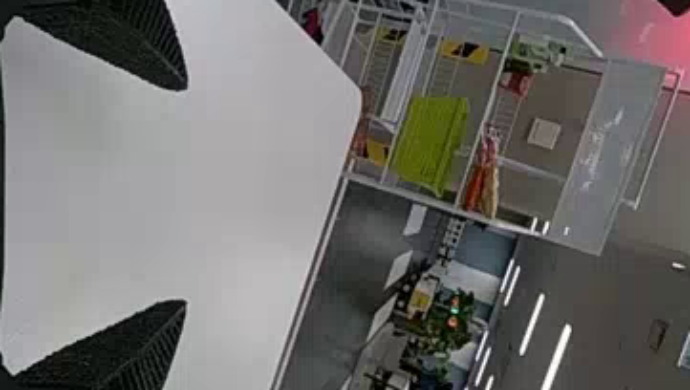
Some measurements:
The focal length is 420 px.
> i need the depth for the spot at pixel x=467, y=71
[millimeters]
2100
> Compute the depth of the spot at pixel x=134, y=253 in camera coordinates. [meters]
0.271
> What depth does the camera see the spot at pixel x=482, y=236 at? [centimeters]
1034.5
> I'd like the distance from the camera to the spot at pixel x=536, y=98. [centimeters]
199.5
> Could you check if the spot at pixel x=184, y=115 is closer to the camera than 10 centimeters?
nope
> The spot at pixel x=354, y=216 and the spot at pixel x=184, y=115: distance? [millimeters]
3544
